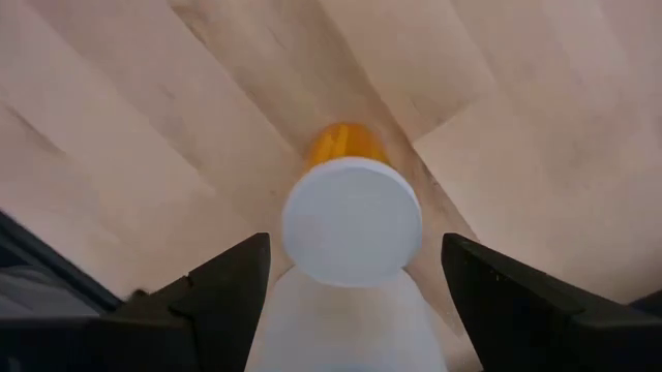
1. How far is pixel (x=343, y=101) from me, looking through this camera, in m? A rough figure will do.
I'd say 0.15 m.
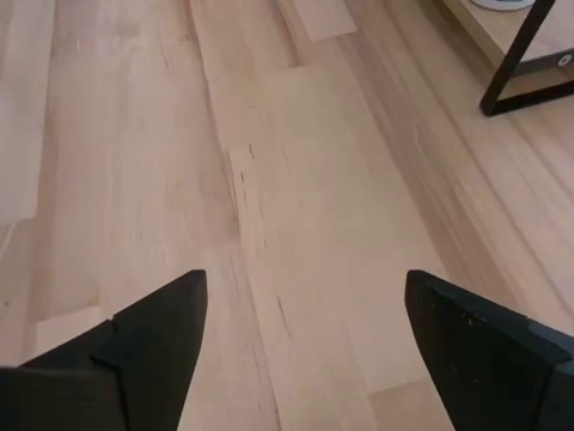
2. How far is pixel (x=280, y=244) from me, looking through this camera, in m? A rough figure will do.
I'd say 0.24 m.
